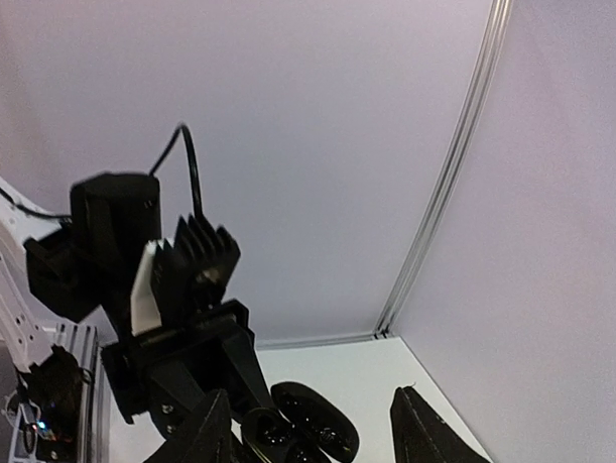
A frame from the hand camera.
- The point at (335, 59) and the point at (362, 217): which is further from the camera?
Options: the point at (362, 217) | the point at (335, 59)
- the point at (362, 217)
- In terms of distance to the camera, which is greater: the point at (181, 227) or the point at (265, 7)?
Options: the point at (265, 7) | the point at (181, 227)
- the point at (265, 7)
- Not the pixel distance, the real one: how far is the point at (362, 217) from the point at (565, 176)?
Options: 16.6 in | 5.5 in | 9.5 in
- 16.6 in
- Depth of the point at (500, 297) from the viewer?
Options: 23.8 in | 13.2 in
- 23.8 in
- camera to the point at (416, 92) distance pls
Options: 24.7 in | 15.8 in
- 24.7 in
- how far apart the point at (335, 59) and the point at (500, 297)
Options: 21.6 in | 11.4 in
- 21.6 in
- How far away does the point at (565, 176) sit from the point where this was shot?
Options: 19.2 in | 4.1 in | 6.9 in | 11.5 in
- 19.2 in
